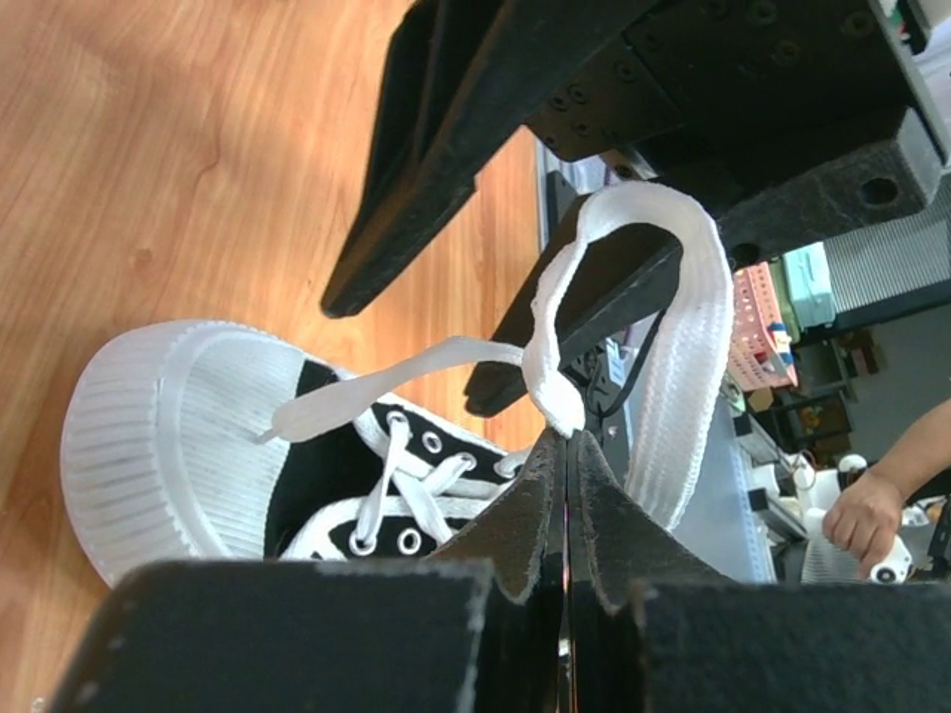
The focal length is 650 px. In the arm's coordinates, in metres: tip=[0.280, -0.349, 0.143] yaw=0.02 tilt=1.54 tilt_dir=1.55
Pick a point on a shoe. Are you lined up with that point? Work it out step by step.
Shoe: at (248, 453)
Going straight down, the gripper lands at: (300, 520)
Error right in the image: about -0.023 m
Error up in the image: about 0.012 m
Image right, in the arm's axes = (cos(yaw), sin(yaw)) = (cos(0.02), sin(0.02)) = (1.000, 0.020)
Image up, in the arm's axes = (-sin(yaw), cos(yaw)) = (-0.020, 1.000)
Move = error right * image right + error up * image up = -0.023 * (1.000, 0.020) + 0.012 * (-0.020, 1.000) = (-0.023, 0.012) m
New position = tip + move = (0.280, -0.349) + (-0.023, 0.012) = (0.257, -0.337) m
Length of the move = sqrt((-0.023)^2 + 0.012^2) = 0.026 m
Lined up (within 0.02 m)? 0.026 >= 0.02, so no
